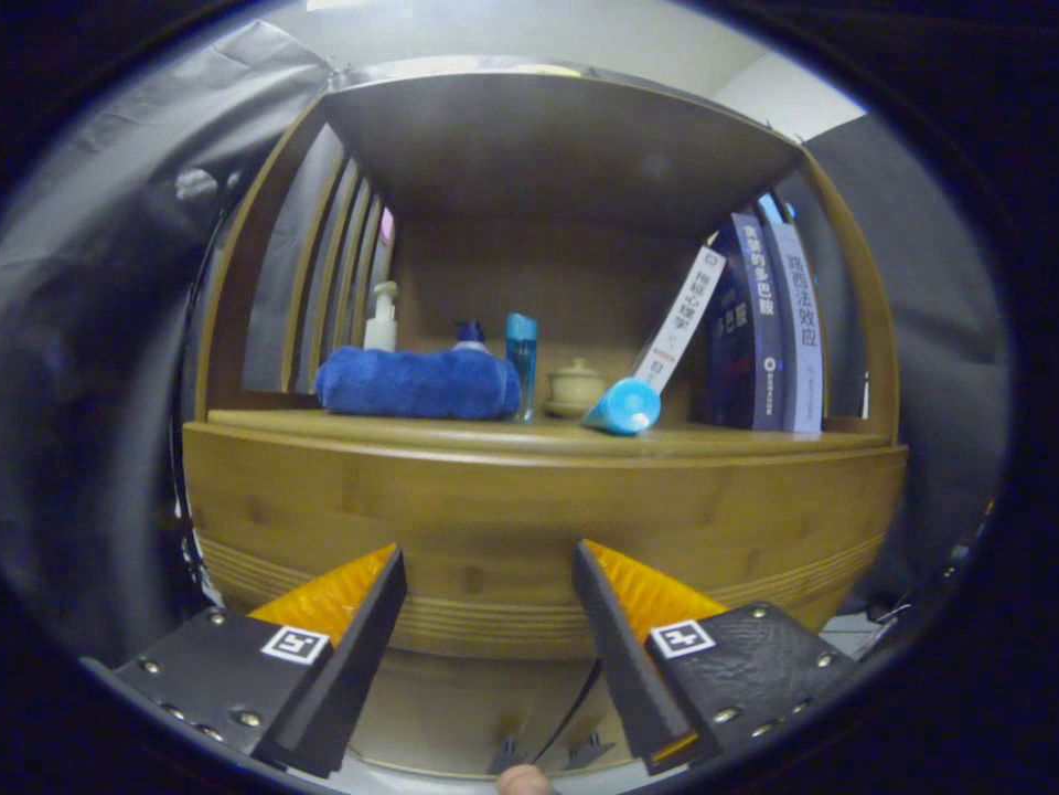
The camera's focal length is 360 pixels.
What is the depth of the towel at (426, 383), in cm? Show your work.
Physical size ≈ 17.0 cm
Endpoints: (315, 381), (518, 385)
Apparent size = √((518 − 315)² + (385 − 381)²) = 203 px
Depth = focal length × physical size / apparent size = 360 × 17.0 / 203 = 30.1 cm
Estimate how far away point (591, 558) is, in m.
0.13
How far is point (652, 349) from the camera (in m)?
0.35
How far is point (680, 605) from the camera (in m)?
0.09
